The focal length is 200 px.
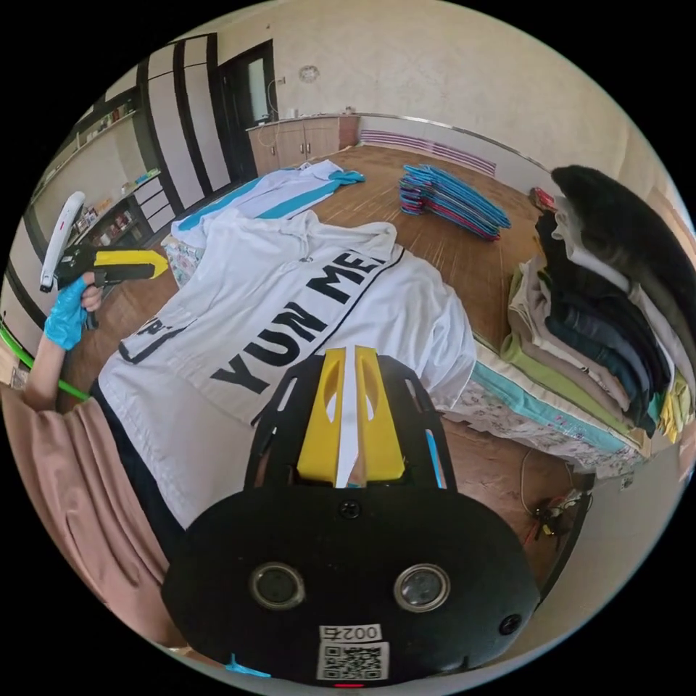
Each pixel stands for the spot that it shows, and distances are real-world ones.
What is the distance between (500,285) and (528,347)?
28.0cm

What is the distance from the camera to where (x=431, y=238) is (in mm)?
626

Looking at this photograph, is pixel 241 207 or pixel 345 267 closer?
pixel 345 267

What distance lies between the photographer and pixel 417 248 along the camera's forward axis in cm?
58.6

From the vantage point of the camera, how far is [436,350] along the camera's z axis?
42.1 centimetres

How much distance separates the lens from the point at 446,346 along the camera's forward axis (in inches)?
16.57

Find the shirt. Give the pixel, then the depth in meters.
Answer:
[275,320], 0.406 meters

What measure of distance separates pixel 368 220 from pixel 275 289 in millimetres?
464

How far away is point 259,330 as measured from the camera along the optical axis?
387 mm

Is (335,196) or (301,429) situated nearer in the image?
(301,429)

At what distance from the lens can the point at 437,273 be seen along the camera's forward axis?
454 mm

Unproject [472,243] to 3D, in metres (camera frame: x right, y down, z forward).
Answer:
(0.476, -0.417, 0.644)

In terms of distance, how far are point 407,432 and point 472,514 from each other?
0.037 metres

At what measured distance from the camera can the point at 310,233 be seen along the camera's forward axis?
57.0 centimetres

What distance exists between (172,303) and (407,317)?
0.620 meters

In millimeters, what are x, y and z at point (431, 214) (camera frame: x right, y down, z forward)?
(357, -604, 738)

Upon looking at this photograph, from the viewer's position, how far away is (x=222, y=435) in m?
0.231

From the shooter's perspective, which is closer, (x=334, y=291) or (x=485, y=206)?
(x=334, y=291)
